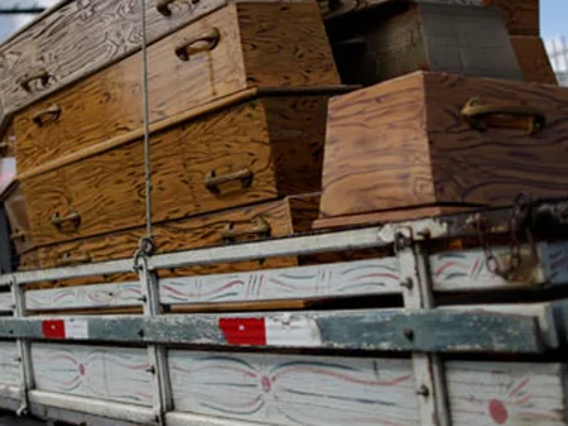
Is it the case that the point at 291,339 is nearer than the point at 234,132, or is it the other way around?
the point at 291,339

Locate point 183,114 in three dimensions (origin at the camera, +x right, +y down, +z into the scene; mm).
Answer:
(-380, -370, 3230)

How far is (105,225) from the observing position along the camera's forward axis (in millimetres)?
3737

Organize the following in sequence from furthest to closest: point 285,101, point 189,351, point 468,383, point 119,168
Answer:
1. point 119,168
2. point 285,101
3. point 189,351
4. point 468,383

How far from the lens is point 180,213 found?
3.38 meters

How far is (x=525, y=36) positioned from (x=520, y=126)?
222cm

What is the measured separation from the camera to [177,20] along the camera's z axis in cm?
333

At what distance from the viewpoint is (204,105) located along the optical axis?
3144mm

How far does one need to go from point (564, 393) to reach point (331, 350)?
2.01 ft

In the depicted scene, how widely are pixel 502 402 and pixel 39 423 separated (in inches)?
93.1

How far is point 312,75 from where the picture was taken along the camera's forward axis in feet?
10.4

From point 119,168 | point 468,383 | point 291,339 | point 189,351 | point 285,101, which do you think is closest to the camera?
point 468,383

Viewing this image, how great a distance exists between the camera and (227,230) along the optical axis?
10.4 feet

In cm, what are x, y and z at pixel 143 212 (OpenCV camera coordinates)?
(-58, 0, 354)

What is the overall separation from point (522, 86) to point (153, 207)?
5.68 feet

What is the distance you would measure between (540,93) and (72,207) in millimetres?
2357

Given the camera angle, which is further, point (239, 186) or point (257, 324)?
point (239, 186)

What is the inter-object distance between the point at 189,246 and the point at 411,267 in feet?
5.48

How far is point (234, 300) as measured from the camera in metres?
2.34

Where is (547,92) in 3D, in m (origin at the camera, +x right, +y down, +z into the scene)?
(0.68, -0.31, 2.26)

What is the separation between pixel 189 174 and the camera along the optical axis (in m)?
3.29

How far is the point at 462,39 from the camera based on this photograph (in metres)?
3.46

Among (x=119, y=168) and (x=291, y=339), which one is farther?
(x=119, y=168)
